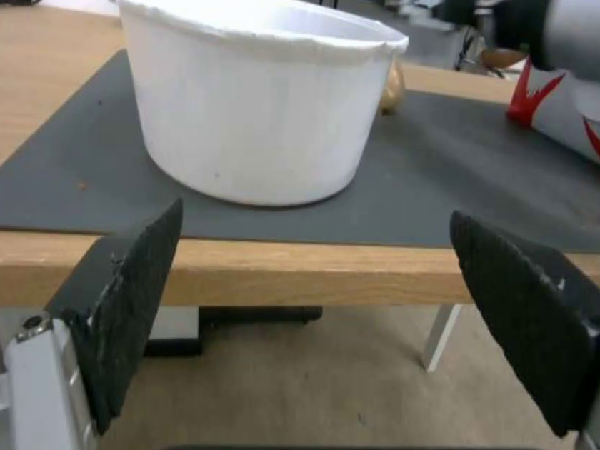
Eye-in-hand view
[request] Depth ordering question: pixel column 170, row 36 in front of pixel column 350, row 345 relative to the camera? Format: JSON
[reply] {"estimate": true}
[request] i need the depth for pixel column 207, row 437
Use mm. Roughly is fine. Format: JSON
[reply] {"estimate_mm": 946}
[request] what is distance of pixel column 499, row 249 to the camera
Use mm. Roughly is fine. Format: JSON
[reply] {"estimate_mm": 105}
